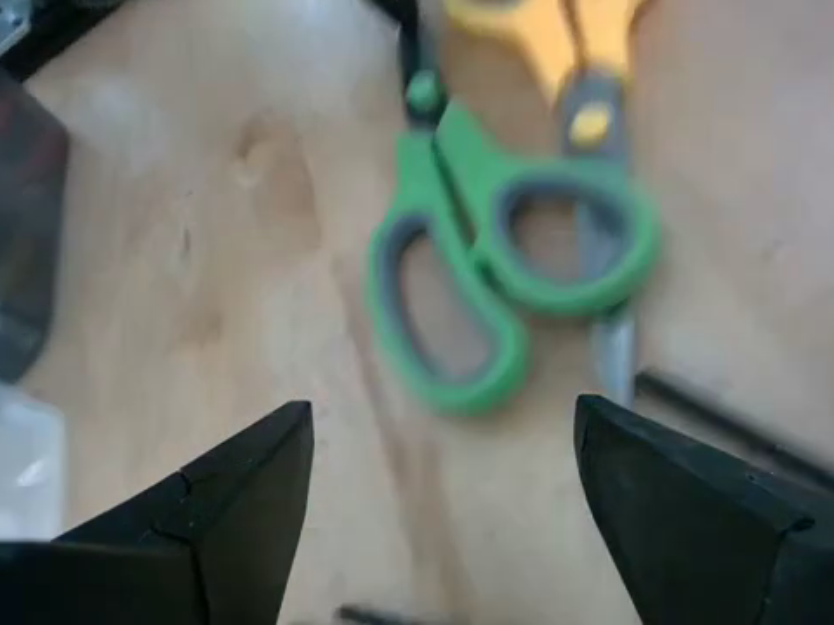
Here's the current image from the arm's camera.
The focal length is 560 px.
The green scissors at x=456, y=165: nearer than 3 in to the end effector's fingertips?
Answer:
No
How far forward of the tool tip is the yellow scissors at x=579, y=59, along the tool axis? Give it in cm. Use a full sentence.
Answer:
Projected onto the approach axis, the distance from the fingertips to the yellow scissors at x=579, y=59 comes to 9.7 cm.
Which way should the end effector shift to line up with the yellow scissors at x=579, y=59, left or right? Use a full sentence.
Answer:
To bring the tool in line with the yellow scissors at x=579, y=59, nudge it right.
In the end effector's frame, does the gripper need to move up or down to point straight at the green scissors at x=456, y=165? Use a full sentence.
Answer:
In gripper coordinates, pointing straight at the green scissors at x=456, y=165 requires the gripper to move up.
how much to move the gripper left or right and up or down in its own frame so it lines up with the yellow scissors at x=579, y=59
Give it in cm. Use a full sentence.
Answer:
The in-plane displacement from the gripper axis to the yellow scissors at x=579, y=59 amounts to 4.9 cm to the right and 7.2 cm up.
